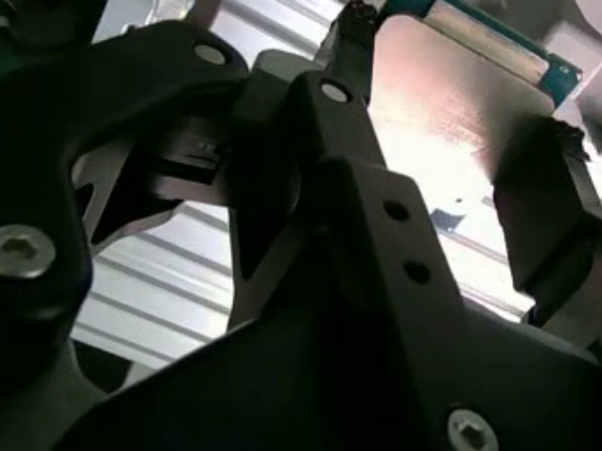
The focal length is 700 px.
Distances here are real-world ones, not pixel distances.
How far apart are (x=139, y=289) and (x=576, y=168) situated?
1.586 ft

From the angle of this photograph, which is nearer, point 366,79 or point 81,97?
point 81,97

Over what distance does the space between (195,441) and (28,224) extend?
0.026 metres

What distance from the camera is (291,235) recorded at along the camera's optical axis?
0.096 m

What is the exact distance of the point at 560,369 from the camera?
84mm

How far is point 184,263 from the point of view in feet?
1.814

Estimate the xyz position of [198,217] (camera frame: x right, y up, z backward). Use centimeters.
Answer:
(-7.3, 0.7, -52.2)

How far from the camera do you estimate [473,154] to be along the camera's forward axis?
14.8 centimetres

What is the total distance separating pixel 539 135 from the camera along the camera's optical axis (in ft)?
0.469

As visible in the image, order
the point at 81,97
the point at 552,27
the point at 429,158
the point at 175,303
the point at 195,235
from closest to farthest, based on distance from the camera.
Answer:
the point at 81,97
the point at 429,158
the point at 552,27
the point at 195,235
the point at 175,303

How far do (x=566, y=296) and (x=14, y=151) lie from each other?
3.47 inches

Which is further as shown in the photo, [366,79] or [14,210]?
[366,79]

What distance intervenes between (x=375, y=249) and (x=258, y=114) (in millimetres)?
37

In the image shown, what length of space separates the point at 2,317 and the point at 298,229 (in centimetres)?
4.0

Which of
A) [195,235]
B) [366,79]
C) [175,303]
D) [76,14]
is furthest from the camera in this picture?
[175,303]

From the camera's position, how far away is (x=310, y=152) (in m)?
0.097

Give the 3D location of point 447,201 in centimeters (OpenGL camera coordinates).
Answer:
(3.4, 0.5, -15.7)

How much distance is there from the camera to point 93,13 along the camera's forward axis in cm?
40.4

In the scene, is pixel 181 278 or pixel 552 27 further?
pixel 181 278

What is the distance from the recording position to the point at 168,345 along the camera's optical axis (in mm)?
614

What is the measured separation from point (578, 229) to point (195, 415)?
0.083m

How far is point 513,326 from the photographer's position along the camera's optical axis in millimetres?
87

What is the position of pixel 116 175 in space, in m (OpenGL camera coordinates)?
(-0.024, 0.007, -0.097)
